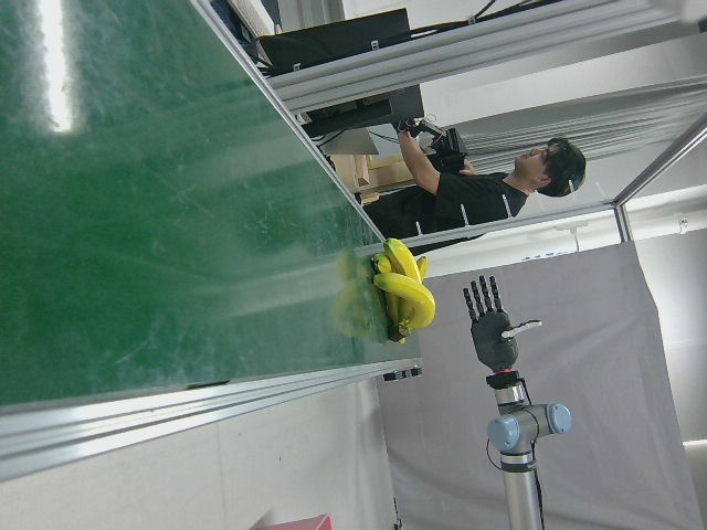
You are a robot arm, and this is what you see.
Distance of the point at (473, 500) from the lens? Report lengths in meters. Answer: 1.59
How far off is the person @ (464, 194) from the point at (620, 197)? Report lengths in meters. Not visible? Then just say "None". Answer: 0.51
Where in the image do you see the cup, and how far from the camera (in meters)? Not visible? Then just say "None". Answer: None
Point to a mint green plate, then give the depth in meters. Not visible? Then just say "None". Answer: None
